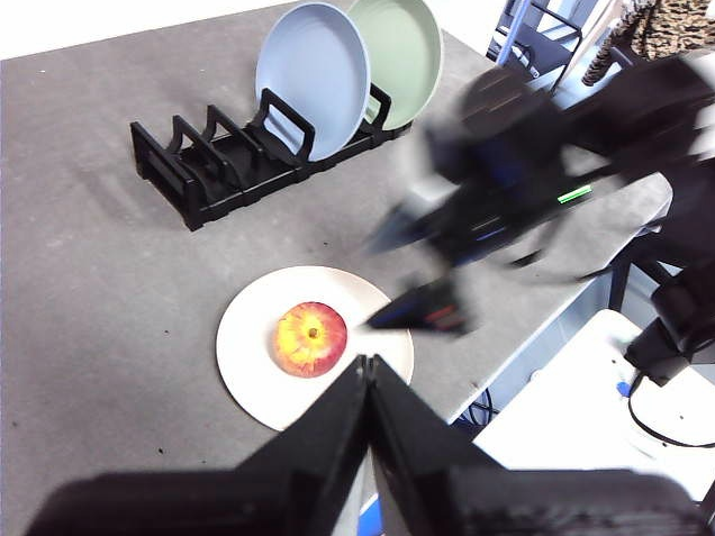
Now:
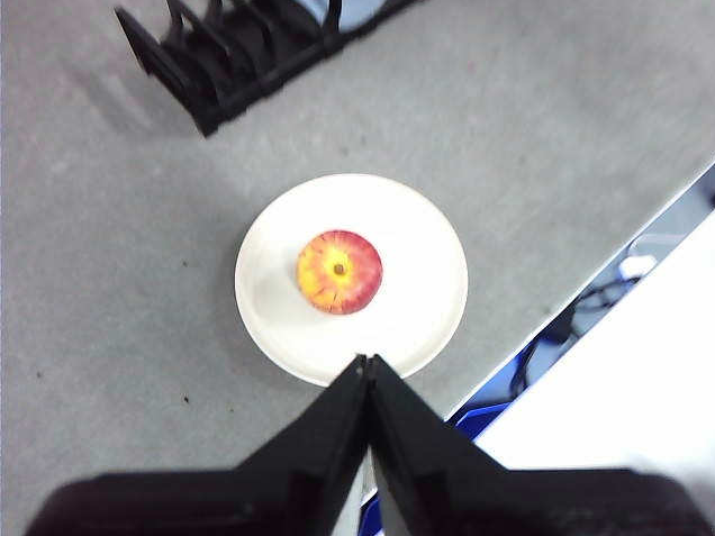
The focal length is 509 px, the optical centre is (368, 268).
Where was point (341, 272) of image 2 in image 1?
[315, 335]
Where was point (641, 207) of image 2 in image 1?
[541, 309]
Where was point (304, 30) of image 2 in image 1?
[281, 159]
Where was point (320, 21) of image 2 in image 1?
[294, 154]
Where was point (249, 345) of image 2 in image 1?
[222, 403]
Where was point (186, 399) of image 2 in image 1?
[160, 451]
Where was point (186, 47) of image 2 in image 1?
[181, 160]
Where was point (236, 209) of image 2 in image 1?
[216, 289]
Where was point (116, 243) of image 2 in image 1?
[103, 310]
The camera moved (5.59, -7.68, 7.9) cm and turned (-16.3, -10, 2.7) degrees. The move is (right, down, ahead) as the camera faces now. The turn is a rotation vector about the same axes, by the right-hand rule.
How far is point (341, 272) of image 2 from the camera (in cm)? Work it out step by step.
In image 1: (315, 335)
Lens distortion: small
With the camera's turn undone = (315, 335) rotated by (16.3, 10, -2.7) degrees = (404, 189)
Parallax in y = 189 - 272 = -83 px
Pixels from centre = 189 - 268 = -79 px
Depth = (focal length * move down - pixels from centre * move ahead) / parallax = (509 * (-7.68) - (-79) * 7.9) / (-83) = (-3909.12 - (-624.1)) / (-83) = -3285.02 / (-83) = 39.6 cm
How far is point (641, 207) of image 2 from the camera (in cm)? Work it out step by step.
In image 1: (541, 309)
Lens distortion: small
With the camera's turn undone = (541, 309) rotated by (16.3, 10, -2.7) degrees = (651, 148)
Parallax in y = 148 - 207 = -59 px
Pixels from centre = 148 - 268 = -120 px
Depth = (focal length * move down - pixels from centre * move ahead) / parallax = (509 * (-7.68) - (-120) * 7.9) / (-59) = (-3909.12 - (-948)) / (-59) = -2961.12 / (-59) = 50.2 cm
